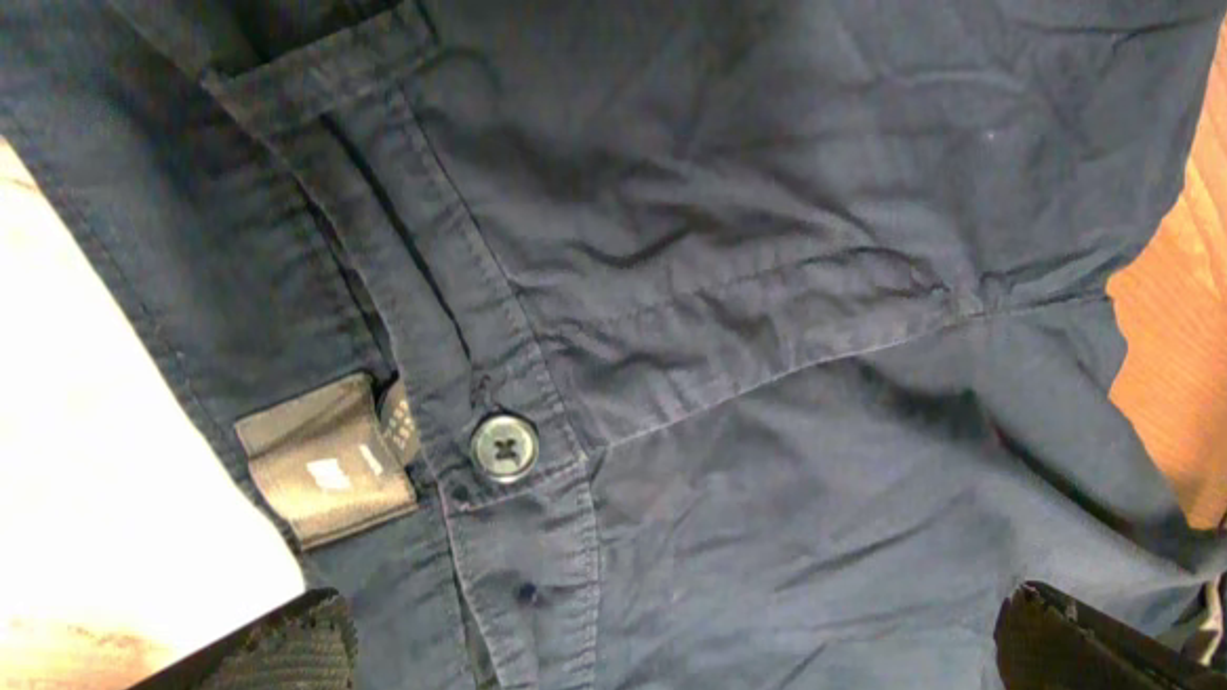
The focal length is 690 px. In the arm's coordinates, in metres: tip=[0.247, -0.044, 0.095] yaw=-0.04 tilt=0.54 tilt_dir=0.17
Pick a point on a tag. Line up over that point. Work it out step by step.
Tag: at (325, 465)
Going straight down, the gripper lands at: (469, 386)
Error right in the image ≈ -0.037 m
Error up in the image ≈ -0.015 m
Image right, in the arm's axes = (cos(yaw), sin(yaw)) = (cos(-0.04), sin(-0.04)) = (0.999, -0.040)
Image up, in the arm's axes = (-sin(yaw), cos(yaw)) = (0.040, 0.999)
Move = error right × image right + error up × image up = -0.037 × (0.999, -0.040) + (-0.015) × (0.040, 0.999) = (-0.038, -0.014) m
Target = tip + move = (0.247, -0.044) + (-0.038, -0.014) = (0.209, -0.058) m
Length of the move = √((-0.038)² + (-0.014)²) = 0.040 m
Lined up before moving (within 0.02 m)? 0.040 ≥ 0.02, so no
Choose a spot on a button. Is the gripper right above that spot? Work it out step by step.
Button: at (501, 438)
Going straight down, the gripper lands at: (469, 386)
Error right in the image ≈ 0.006 m
Error up in the image ≈ -0.016 m
Image right, in the arm's axes = (cos(yaw), sin(yaw)) = (cos(-0.04), sin(-0.04)) = (0.999, -0.040)
Image up, in the arm's axes = (-sin(yaw), cos(yaw)) = (0.040, 0.999)
Move = error right × image right + error up × image up = 0.006 × (0.999, -0.040) + (-0.016) × (0.040, 0.999) = (0.005, -0.016) m
Target = tip + move = (0.247, -0.044) + (0.005, -0.016) = (0.252, -0.060) m
Length of the move = √(0.005² + (-0.016)²) = 0.017 m
Lined up (within 0.02 m)? 0.017 < 0.02, so yes
